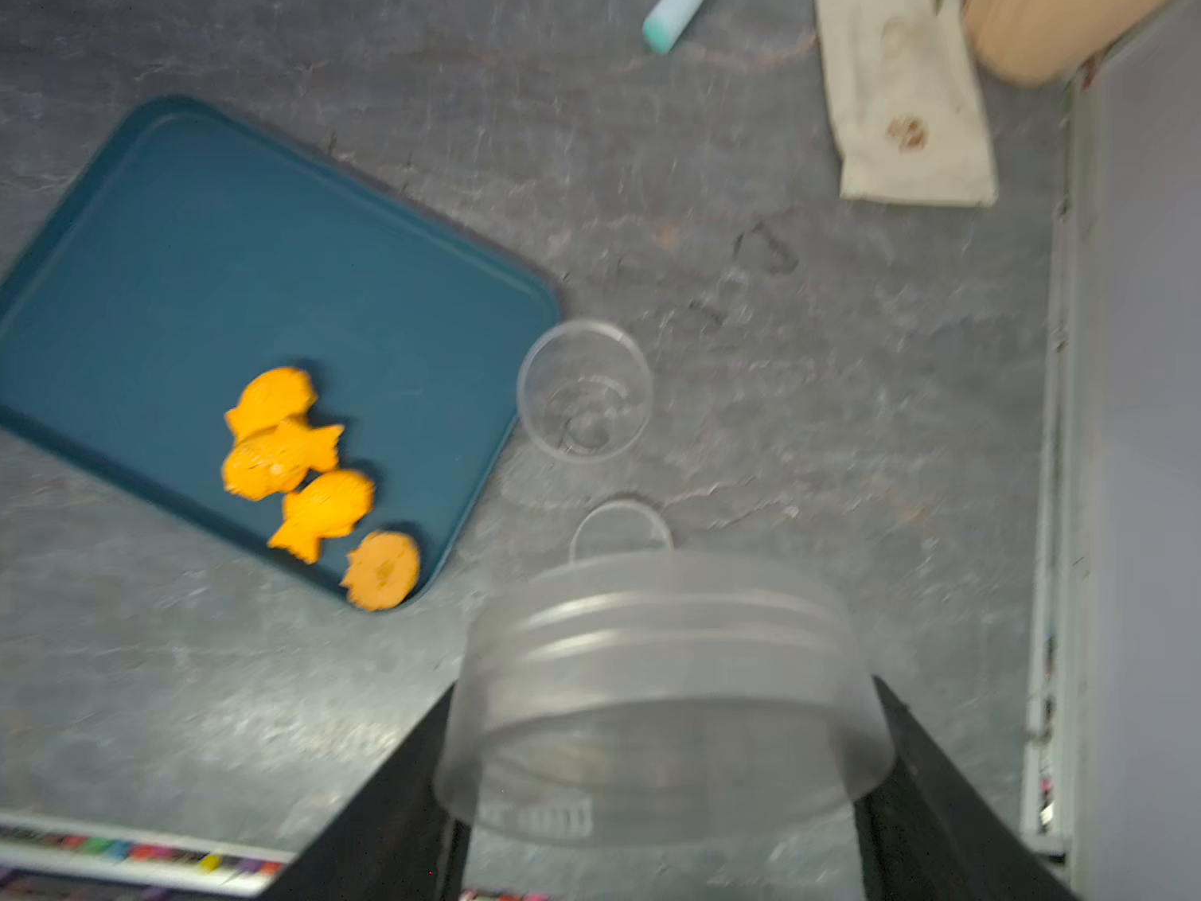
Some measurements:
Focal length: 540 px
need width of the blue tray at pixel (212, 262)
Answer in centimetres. 31.0 cm
